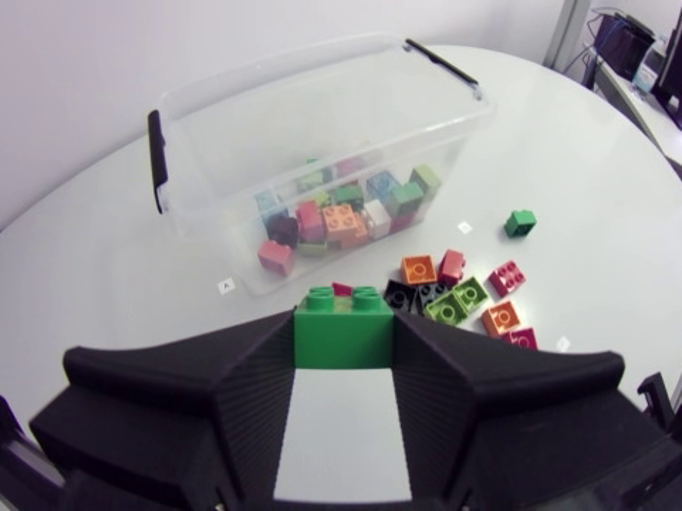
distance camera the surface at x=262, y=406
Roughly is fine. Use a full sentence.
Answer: Seen from the camera, the surface at x=262, y=406 lies at a depth of 6 cm.
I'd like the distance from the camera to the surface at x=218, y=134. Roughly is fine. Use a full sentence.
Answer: The surface at x=218, y=134 appears at a camera distance of 31 cm.
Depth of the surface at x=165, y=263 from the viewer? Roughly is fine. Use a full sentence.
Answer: The photo places the surface at x=165, y=263 at a depth of 36 cm.
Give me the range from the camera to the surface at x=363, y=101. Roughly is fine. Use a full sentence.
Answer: The surface at x=363, y=101 appears at a camera distance of 38 cm.
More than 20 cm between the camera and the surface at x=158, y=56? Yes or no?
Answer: yes
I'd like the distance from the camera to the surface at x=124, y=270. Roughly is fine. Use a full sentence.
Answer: The camera sees the surface at x=124, y=270 at a depth of 35 cm.
